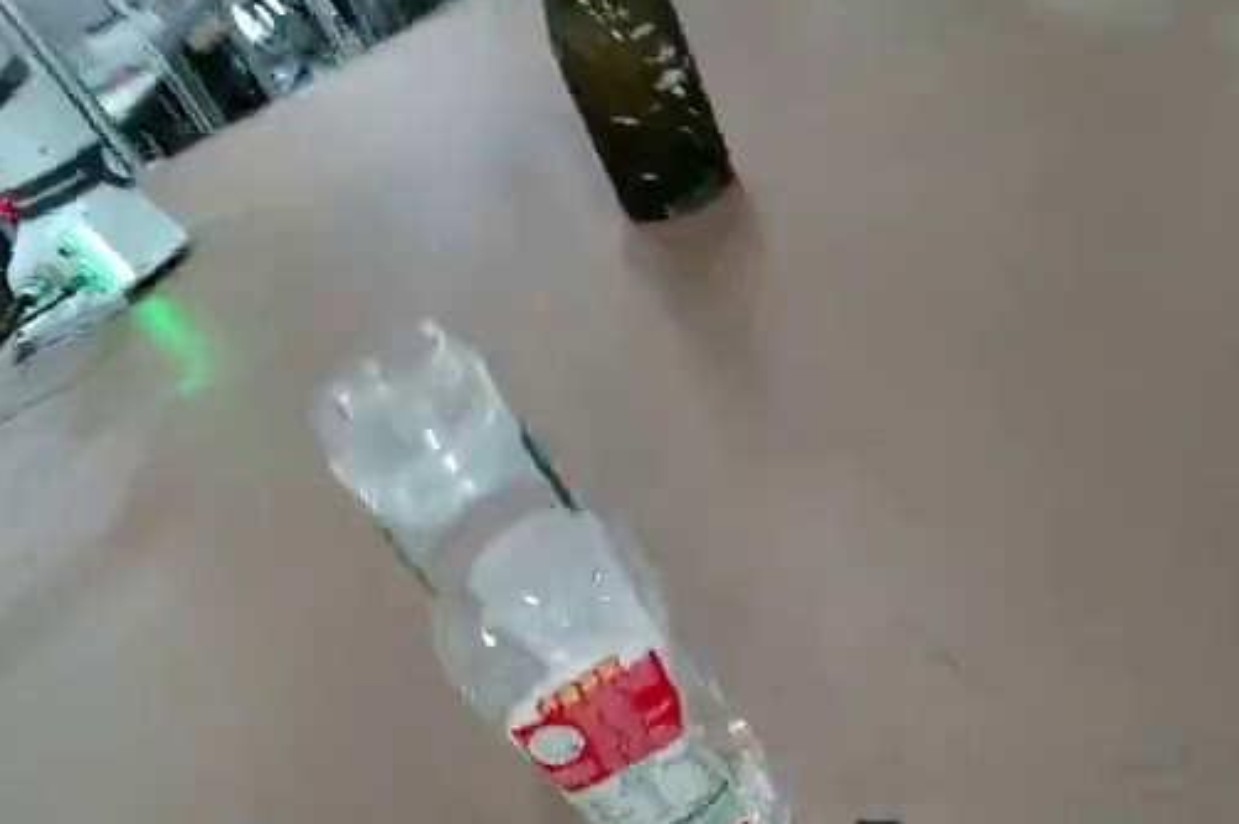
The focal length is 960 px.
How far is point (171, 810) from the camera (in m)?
0.43
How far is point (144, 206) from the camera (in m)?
1.10
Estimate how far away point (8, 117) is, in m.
0.98
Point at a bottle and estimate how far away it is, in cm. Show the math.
Location: (561, 650)
Edge pixels: (454, 682), (639, 559)
Apparent size = √((639 − 454)² + (682 − 559)²) = 222 px
Physical size ≈ 5.3 cm
Distance from the camera = focal length × physical size ÷ apparent size = 960 × 5.3 ÷ 222 = 22.9 cm
